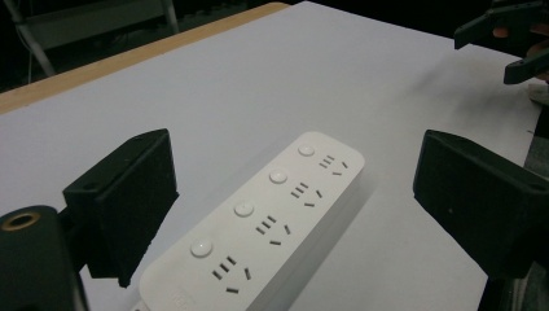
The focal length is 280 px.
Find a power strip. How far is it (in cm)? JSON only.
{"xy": [235, 267], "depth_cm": 18.4}
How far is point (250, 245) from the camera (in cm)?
19.6
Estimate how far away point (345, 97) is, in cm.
38.5
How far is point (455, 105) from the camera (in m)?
0.373
